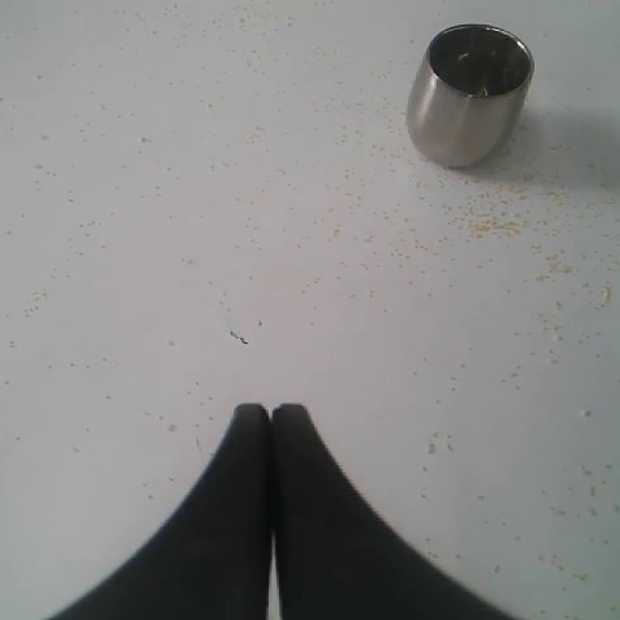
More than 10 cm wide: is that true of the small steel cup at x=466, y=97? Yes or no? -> no
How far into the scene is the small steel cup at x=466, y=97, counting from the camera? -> 39.0 cm
